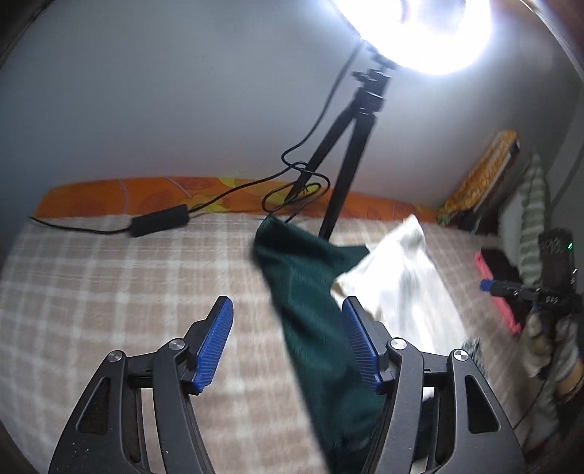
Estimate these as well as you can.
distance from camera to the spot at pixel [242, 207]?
Approx. 10.3 inches.

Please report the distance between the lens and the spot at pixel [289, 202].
Approx. 11.3 inches.

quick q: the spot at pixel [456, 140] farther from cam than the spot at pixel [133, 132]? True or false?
True.

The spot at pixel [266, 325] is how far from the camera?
Approx. 6.9 inches.

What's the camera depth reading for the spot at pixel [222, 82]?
Approx. 7.6 inches.

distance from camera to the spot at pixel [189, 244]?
Approx. 8.1 inches.

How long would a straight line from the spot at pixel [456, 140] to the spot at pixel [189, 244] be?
Approx. 19.1 inches.

